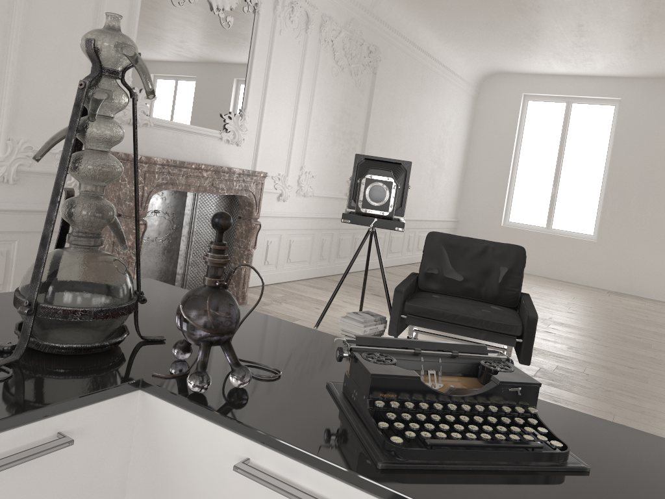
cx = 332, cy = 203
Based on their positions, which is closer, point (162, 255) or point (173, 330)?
point (173, 330)

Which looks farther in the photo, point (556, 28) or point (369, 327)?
point (556, 28)

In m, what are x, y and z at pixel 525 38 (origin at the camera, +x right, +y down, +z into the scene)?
(2.95, -2.53, 8.79)

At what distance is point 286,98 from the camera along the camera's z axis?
243 inches

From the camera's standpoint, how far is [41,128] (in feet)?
12.7

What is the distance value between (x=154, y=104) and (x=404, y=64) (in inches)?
189

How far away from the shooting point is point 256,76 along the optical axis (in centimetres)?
569

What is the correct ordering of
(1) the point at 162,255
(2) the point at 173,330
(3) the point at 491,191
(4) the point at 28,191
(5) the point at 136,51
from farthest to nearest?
(3) the point at 491,191 → (1) the point at 162,255 → (4) the point at 28,191 → (2) the point at 173,330 → (5) the point at 136,51

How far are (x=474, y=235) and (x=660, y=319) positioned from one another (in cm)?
414

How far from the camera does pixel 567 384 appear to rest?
4.34 metres

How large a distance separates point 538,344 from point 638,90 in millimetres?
6771

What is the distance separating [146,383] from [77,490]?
192 mm

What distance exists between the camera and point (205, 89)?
513 cm

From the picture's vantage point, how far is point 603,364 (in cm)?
509

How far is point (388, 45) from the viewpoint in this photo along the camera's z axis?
316 inches

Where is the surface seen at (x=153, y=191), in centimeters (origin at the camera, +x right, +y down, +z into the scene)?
(-130, -9, 418)

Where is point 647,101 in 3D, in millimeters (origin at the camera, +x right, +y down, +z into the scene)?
(5571, -1799, 10143)

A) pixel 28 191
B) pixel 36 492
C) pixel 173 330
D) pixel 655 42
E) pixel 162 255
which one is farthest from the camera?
pixel 655 42

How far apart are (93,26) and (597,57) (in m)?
8.00

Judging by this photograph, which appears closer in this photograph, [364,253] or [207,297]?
[207,297]

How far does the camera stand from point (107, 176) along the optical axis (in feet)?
3.60

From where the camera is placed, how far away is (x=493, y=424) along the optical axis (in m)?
1.01

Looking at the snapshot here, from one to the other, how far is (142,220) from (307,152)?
2.85 m
